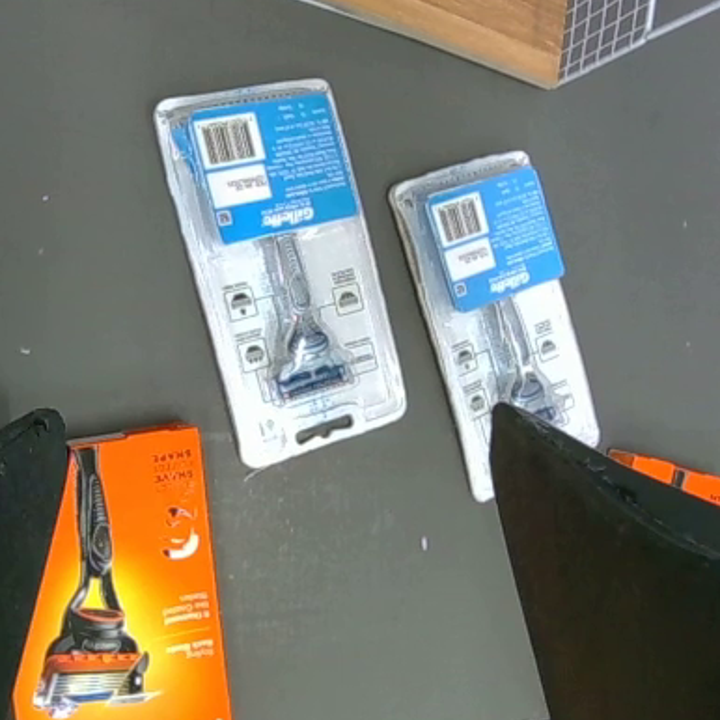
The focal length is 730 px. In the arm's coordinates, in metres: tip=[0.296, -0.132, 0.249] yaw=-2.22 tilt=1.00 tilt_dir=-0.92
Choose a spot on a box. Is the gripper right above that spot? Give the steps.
Box: pixel (122, 679)
Going straight down, the gripper lands at: (106, 401)
Offset right in the image ≈ 0.006 m
Offset up in the image ≈ -0.131 m
Image right, in the arm's axes = (cos(yaw), sin(yaw)) = (cos(-2.22), sin(-2.22)) = (-0.605, -0.797)
Image up, in the arm's axes = (-sin(yaw), cos(yaw)) = (0.797, -0.605)
Move = offset right × image right + offset up × image up = 0.006 × (-0.605, -0.797) + (-0.131) × (0.797, -0.605) = (-0.108, 0.074) m
Target = tip + move = (0.296, -0.132) + (-0.108, 0.074) = (0.188, -0.058) m
Length of the move = √((-0.108)² + 0.074²) = 0.131 m
Lined up (within 0.02 m)? 0.131 ≥ 0.02, so no
